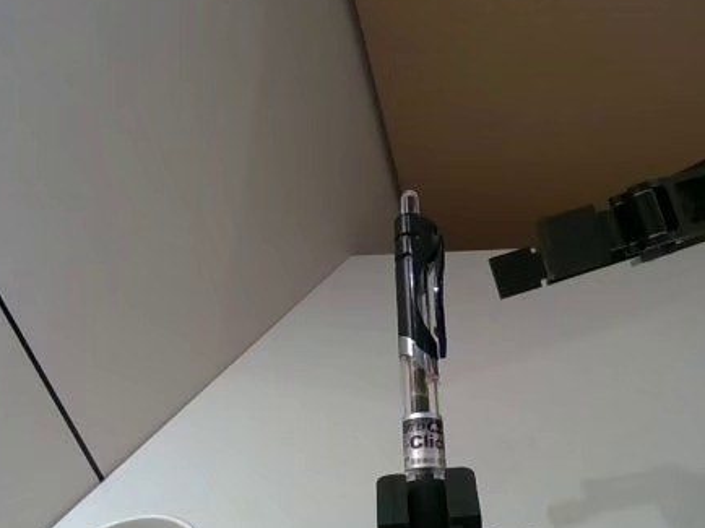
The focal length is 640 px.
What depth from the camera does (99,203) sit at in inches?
21.79

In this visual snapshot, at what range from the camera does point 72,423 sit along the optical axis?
0.526 metres

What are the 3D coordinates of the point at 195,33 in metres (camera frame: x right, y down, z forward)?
(-0.153, -0.227, 0.647)

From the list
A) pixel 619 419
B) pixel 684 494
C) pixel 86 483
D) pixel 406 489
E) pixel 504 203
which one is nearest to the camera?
pixel 406 489

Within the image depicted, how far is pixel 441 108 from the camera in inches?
33.72

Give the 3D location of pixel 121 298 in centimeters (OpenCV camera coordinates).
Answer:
(-19.9, 3.0, 56.8)

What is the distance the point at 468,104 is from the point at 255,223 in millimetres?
328

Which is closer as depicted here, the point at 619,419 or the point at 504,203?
the point at 619,419

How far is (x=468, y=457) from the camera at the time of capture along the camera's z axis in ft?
1.497

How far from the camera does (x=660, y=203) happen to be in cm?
18.1

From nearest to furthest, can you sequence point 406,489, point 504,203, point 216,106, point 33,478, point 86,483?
point 406,489, point 33,478, point 86,483, point 216,106, point 504,203

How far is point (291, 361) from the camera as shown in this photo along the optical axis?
2.129 feet

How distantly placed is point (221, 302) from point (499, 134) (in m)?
0.419

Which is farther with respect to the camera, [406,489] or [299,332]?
[299,332]

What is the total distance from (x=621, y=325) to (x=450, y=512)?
0.475m

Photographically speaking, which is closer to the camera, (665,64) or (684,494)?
(684,494)

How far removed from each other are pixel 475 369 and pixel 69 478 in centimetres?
34.5

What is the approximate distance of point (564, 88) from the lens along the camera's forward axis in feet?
2.495

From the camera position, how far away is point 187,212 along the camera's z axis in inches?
25.00

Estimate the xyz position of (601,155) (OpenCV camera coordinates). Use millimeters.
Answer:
(307, -134, 770)

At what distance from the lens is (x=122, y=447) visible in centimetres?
56.4

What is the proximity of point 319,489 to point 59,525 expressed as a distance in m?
0.210

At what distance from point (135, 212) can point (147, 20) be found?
0.176 metres
